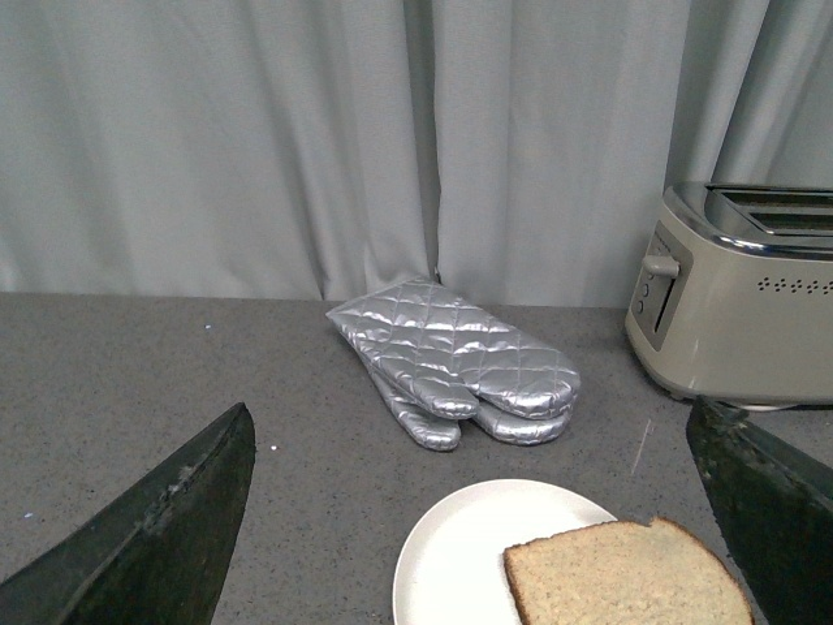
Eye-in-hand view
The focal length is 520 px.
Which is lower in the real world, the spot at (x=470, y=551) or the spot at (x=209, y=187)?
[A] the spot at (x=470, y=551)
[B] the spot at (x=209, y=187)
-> A
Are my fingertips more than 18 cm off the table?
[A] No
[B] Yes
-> B
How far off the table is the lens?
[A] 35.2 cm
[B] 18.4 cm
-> A
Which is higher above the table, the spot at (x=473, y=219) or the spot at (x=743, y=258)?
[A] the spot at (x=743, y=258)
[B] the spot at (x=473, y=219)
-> A
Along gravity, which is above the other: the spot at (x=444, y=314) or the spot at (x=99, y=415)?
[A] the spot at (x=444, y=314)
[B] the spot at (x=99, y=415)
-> A
